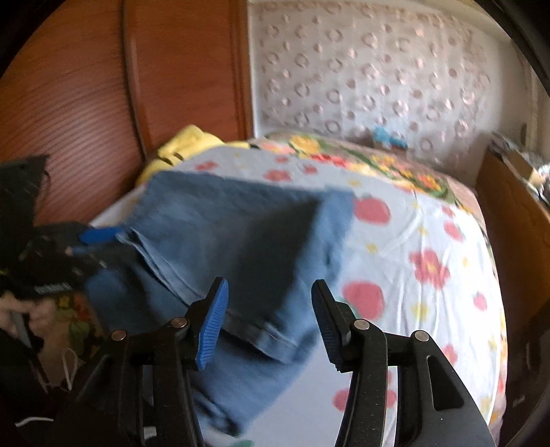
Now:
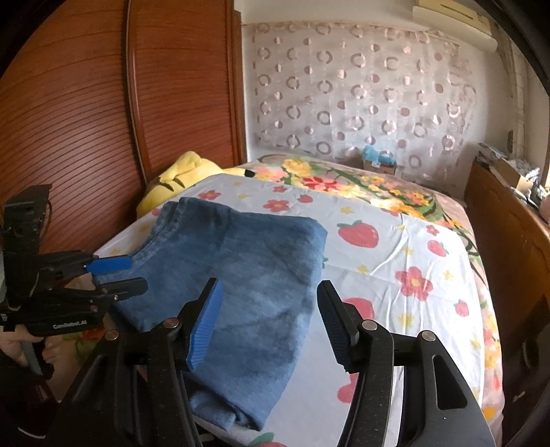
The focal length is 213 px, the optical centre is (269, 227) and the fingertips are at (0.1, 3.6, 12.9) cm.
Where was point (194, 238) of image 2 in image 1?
[184, 210]
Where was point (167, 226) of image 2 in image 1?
[157, 197]
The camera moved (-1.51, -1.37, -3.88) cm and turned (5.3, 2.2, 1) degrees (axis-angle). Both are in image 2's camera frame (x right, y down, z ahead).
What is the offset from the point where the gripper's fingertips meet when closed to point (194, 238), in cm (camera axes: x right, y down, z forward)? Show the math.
Same point in image 1: (184, 210)
Lens distortion: too large to triangulate
Estimated depth ≈ 29.3 cm
Right of the camera ≈ -10.7 cm
Down from the camera ≈ 1.6 cm
Offset = (right, down, depth) - fingertips = (-10.7, 1.6, 29.3) - (0.1, 3.6, 12.9) = (-10.8, -2.0, 16.4) cm
Between the fingers? no
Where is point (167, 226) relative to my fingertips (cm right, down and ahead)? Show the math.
Same point in image 1: (157, 197)
Lens distortion: too large to triangulate
Estimated depth ≈ 31.3 cm
Right of the camera ≈ -16.3 cm
Down from the camera ≈ -0.2 cm
Offset = (right, down, depth) - fingertips = (-16.3, -0.2, 31.3) - (0.1, 3.6, 12.9) = (-16.4, -3.8, 18.4) cm
Between the fingers? no
